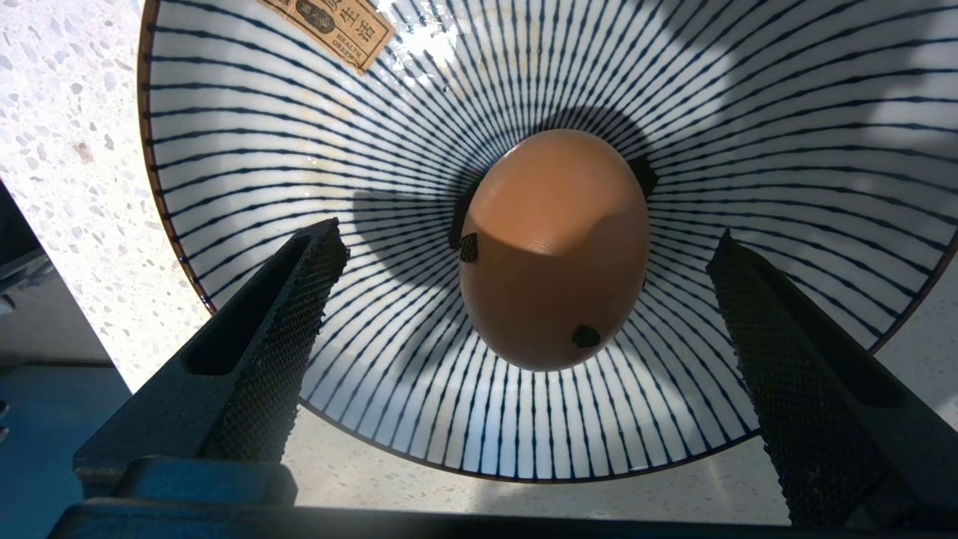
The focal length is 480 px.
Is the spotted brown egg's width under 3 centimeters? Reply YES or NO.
NO
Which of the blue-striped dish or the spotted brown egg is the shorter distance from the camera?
the spotted brown egg
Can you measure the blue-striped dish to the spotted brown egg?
approx. 7.4 centimeters
